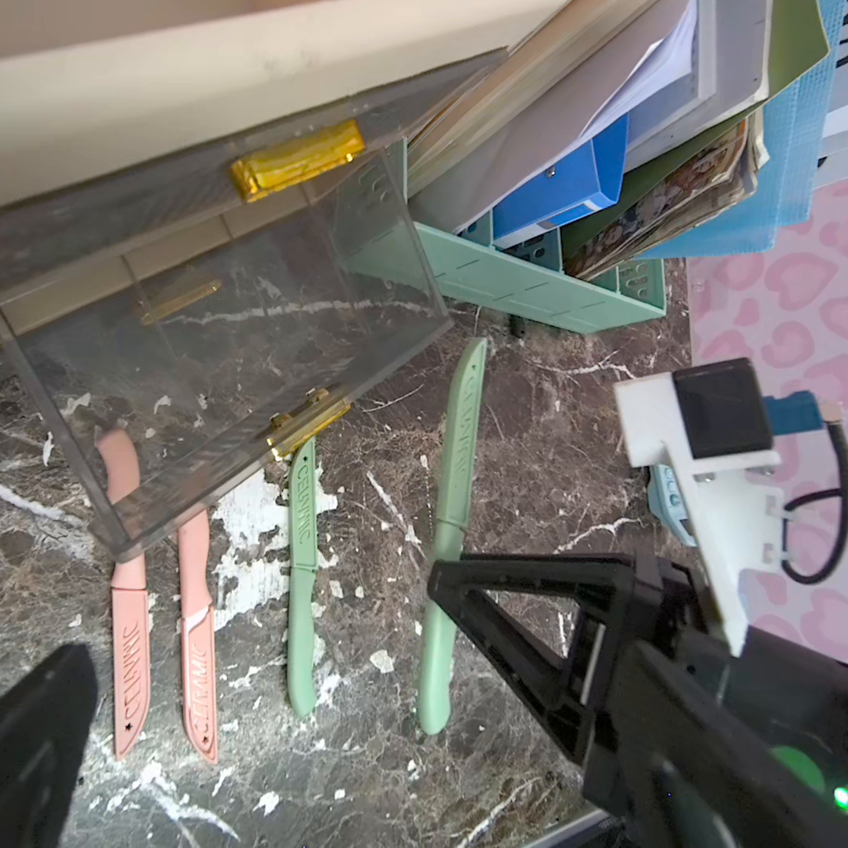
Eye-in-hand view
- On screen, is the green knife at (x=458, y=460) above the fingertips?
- Yes.
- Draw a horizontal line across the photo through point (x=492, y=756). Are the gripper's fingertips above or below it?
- Above.
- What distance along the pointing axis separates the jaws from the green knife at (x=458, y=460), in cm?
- 14.0 centimetres.
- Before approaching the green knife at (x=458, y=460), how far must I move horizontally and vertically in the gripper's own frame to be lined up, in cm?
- Right: 4.9 centimetres / down: 5.8 centimetres.
